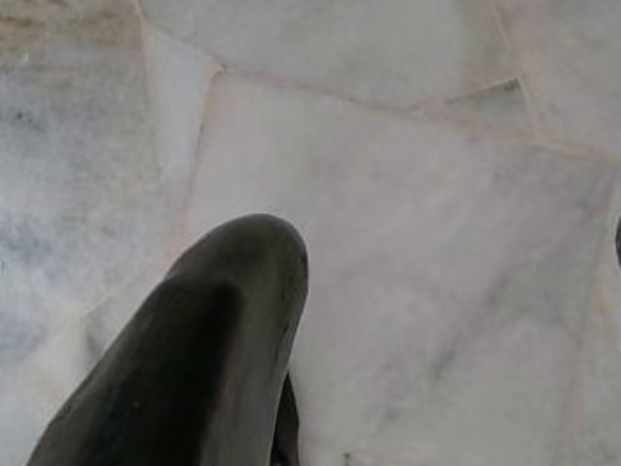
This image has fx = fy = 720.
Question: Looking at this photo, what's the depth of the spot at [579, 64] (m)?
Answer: 0.67 metres

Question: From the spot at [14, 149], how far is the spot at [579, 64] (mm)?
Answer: 539 millimetres

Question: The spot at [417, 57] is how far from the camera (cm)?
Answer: 68 centimetres

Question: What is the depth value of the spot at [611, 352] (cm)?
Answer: 62 centimetres

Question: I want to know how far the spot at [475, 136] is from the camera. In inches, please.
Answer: 26 inches

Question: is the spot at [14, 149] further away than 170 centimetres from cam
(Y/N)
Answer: N

